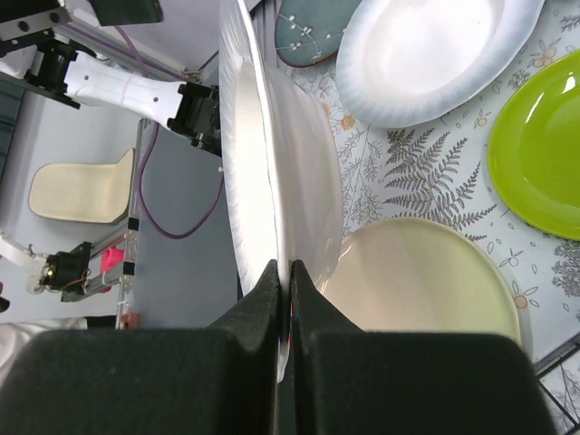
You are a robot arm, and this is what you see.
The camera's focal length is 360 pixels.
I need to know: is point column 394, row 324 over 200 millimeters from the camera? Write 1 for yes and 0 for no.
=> 1
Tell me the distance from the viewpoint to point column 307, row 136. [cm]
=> 17.3
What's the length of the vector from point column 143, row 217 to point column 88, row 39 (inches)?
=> 14.9
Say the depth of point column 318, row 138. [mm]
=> 184
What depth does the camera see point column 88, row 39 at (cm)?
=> 63.8
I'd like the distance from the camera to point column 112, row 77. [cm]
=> 47.9
